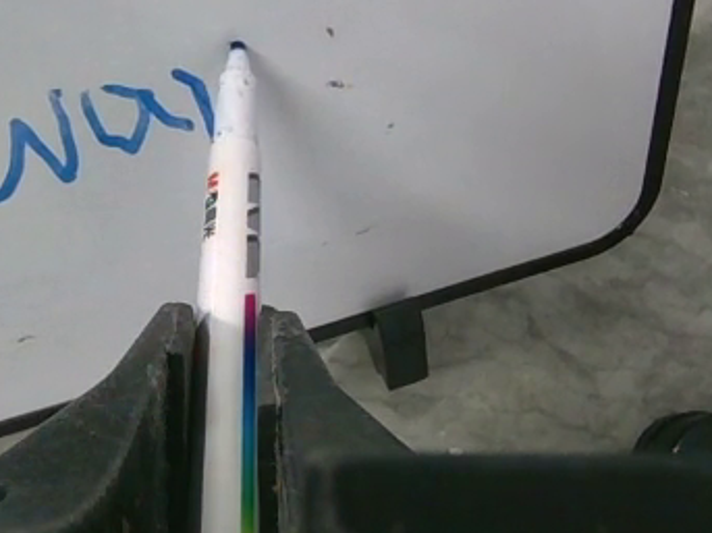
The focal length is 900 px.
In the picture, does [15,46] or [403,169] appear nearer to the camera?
[15,46]

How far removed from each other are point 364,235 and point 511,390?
0.302 feet

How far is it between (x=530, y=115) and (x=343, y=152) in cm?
4.5

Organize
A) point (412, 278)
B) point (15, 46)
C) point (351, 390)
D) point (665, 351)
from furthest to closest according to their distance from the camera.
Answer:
1. point (665, 351)
2. point (351, 390)
3. point (412, 278)
4. point (15, 46)

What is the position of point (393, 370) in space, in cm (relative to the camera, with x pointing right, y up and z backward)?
(1.0, -3.0, -26.8)

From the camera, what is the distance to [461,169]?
221mm

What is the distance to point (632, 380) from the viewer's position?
301 mm

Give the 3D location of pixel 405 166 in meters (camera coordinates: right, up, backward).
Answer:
(0.011, 0.024, -0.216)

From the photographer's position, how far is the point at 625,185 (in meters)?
0.238

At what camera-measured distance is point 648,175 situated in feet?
0.777

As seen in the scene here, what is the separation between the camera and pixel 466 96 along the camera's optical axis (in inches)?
8.09

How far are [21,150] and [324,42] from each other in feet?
0.227

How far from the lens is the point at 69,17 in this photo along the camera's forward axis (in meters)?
0.170

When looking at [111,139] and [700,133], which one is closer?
[111,139]

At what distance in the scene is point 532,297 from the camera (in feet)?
0.982

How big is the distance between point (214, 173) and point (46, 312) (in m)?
0.085

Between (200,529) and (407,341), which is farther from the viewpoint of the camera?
(407,341)

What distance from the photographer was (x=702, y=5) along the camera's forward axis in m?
0.331

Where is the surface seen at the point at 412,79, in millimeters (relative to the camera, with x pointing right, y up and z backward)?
(12, 41, -199)

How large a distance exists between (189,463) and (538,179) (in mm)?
137

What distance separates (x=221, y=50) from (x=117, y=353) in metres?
0.096

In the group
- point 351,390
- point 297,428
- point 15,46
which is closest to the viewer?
point 297,428

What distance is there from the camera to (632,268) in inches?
12.11
